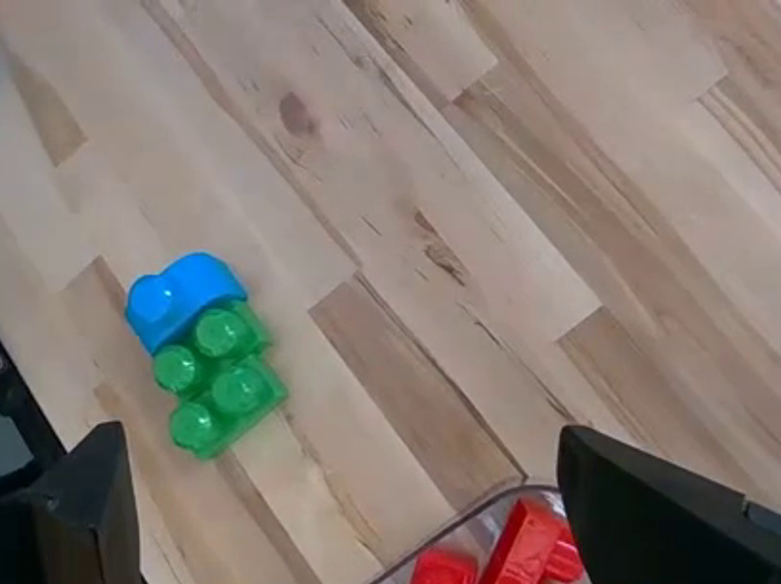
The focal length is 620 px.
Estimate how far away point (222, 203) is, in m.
0.39
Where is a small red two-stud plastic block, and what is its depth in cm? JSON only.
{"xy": [443, 573], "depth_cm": 31.1}
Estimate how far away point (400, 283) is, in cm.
35.8
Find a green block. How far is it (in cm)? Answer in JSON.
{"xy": [211, 371], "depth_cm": 34.8}
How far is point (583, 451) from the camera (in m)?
0.10
